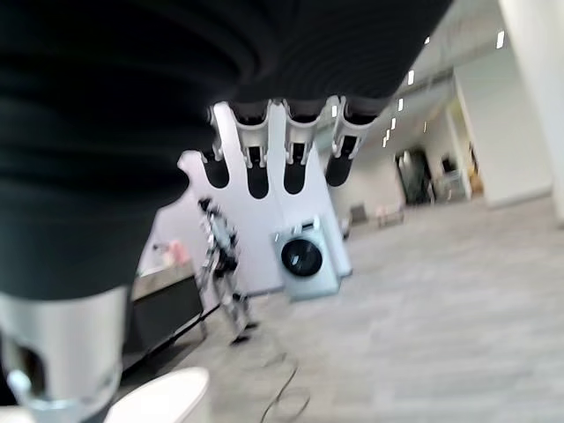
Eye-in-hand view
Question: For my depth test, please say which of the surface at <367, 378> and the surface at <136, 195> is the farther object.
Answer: Comparing the surface at <367, 378> with the surface at <136, 195>, the object at greater depth is the surface at <367, 378>.

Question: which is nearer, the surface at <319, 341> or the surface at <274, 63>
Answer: The nearer to the camera, of the surface at <319, 341> and the surface at <274, 63>, is the surface at <274, 63>.

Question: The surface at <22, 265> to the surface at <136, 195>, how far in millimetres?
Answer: The surface at <136, 195> lies at a distance from the surface at <22, 265> of about 40 millimeters.

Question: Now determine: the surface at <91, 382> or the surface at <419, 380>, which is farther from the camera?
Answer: Of the pair the surface at <91, 382> and the surface at <419, 380>, the one farther out is the surface at <419, 380>.

